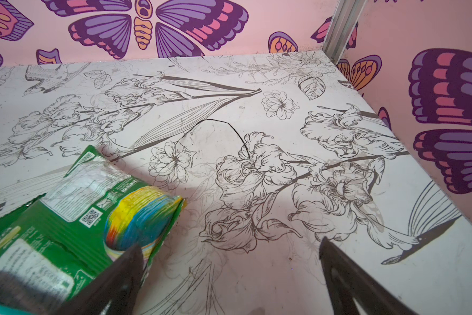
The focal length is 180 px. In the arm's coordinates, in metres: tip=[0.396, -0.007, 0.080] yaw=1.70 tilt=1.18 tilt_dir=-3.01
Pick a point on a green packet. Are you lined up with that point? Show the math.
Green packet: pixel (71, 216)
Where the gripper would land if it went straight down: (229, 276)
Offset right in the picture: about -0.122 m
Offset up in the picture: about 0.033 m
Picture right, in the arm's axes = (cos(yaw), sin(yaw)) = (cos(1.70), sin(1.70)) = (-0.129, 0.992)
Picture up, in the arm's axes = (-sin(yaw), cos(yaw)) = (-0.992, -0.129)
Move = offset right * picture right + offset up * picture up = -0.122 * (-0.129, 0.992) + 0.033 * (-0.992, -0.129) = (-0.017, -0.125) m
Target = tip + move = (0.396, -0.007) + (-0.017, -0.125) = (0.379, -0.132) m
Length of the move = sqrt((-0.017)^2 + (-0.125)^2) = 0.126 m
Lined up (within 0.02 m)? 0.126 >= 0.02, so no
